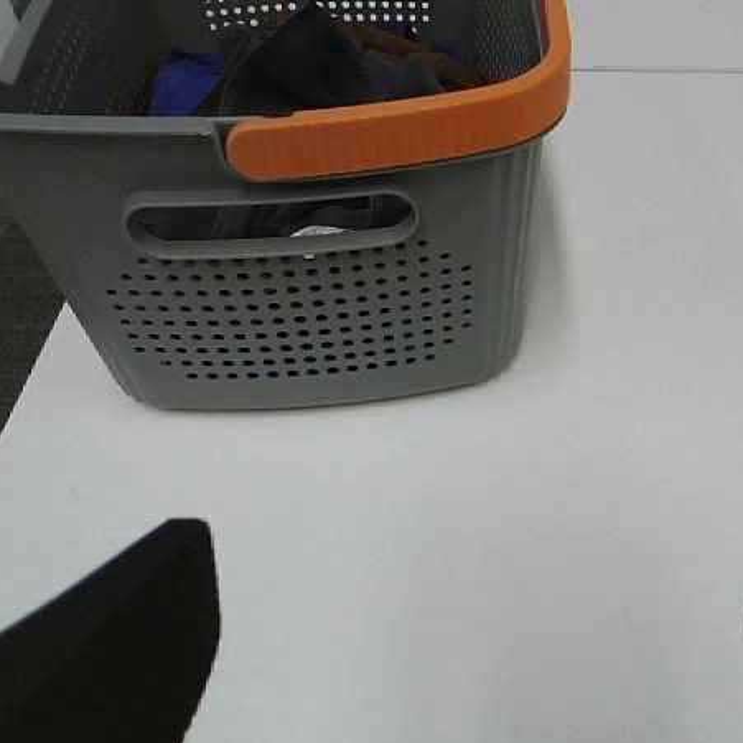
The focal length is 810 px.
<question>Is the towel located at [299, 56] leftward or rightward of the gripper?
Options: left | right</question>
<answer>left</answer>
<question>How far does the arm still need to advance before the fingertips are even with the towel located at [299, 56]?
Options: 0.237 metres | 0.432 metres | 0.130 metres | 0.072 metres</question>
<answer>0.432 metres</answer>
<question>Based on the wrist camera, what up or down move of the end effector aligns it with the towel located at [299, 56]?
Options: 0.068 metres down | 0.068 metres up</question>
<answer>0.068 metres up</answer>
